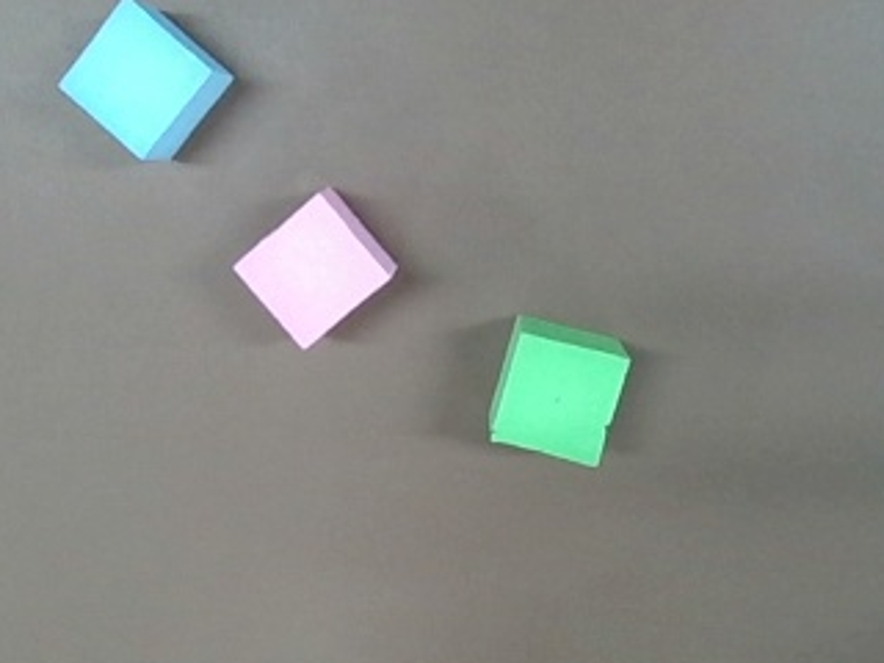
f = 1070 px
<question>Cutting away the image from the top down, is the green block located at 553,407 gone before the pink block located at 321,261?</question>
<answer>No</answer>
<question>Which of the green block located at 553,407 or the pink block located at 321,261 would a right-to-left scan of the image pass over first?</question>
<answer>The green block</answer>
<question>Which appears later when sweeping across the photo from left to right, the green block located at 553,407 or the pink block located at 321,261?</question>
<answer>The green block</answer>
